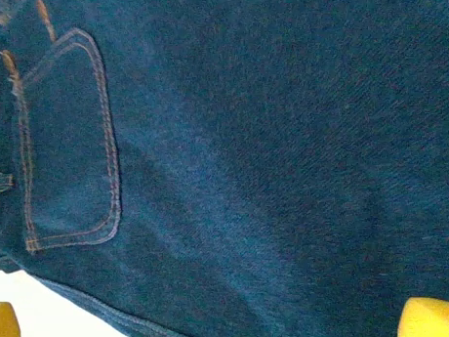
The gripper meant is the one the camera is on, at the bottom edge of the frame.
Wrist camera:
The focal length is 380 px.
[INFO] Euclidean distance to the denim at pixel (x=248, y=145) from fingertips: 7.4 centimeters
